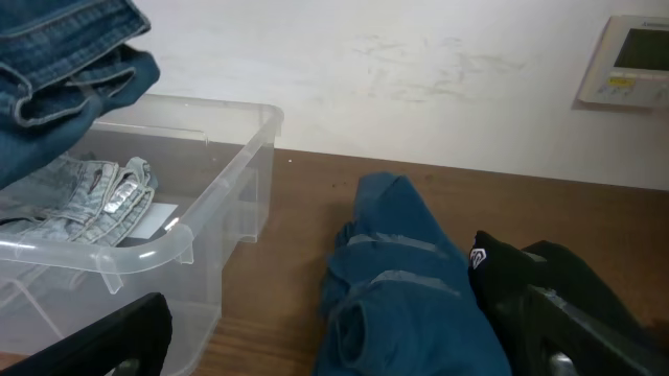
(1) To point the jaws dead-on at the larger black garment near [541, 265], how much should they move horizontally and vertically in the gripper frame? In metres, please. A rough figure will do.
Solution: 0.19 m to the right, 0.12 m down
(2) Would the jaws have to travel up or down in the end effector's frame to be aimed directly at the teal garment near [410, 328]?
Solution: down
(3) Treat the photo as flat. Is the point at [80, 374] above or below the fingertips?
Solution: below
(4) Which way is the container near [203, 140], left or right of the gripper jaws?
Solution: left
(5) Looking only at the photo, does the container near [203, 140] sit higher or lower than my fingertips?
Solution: higher
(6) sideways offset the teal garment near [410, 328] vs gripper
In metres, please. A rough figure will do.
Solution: 0.05 m to the right
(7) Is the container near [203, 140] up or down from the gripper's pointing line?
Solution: down
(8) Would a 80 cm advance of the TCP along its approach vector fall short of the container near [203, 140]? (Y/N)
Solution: N
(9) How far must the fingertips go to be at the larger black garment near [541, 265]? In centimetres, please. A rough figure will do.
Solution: approximately 29 cm
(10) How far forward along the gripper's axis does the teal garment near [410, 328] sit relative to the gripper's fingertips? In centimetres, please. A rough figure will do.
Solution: approximately 8 cm
